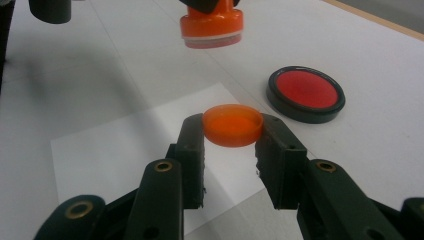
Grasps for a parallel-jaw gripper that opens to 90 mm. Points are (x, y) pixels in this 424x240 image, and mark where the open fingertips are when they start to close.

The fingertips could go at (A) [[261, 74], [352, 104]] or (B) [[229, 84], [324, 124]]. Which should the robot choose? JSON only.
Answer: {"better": "A", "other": "finger_hits_object"}

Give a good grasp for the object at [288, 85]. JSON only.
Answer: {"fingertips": [[258, 79], [352, 115]]}

